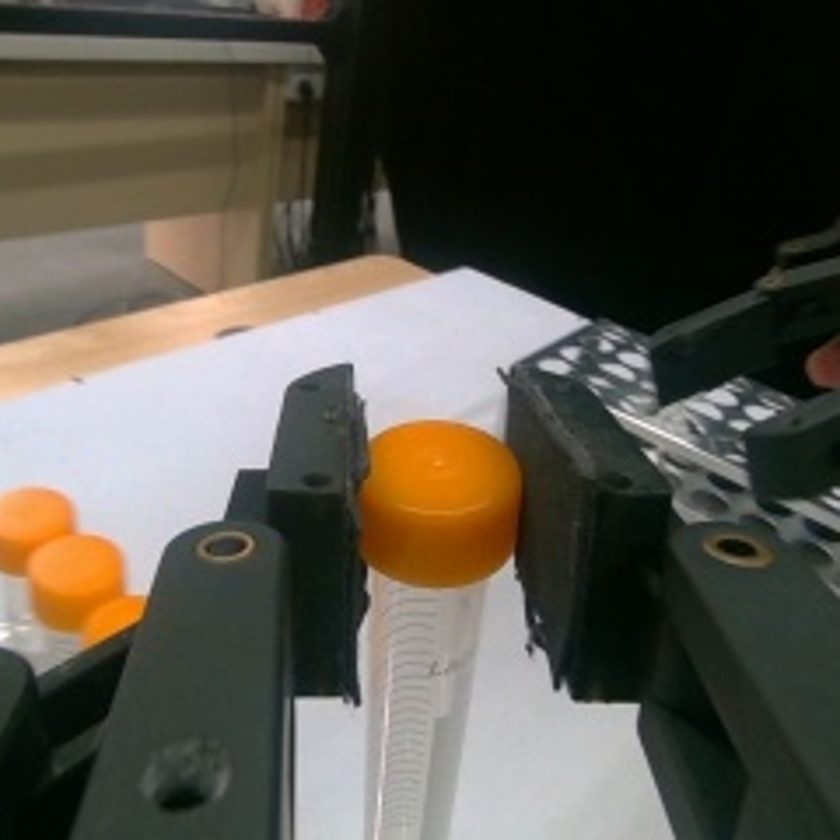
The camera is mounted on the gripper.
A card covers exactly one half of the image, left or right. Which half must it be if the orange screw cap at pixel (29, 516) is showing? right
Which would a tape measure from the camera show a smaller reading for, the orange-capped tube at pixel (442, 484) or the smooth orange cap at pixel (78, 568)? the orange-capped tube
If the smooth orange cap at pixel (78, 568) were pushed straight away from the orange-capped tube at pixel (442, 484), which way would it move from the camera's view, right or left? left
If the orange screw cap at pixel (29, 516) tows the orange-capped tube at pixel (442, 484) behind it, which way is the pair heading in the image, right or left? left
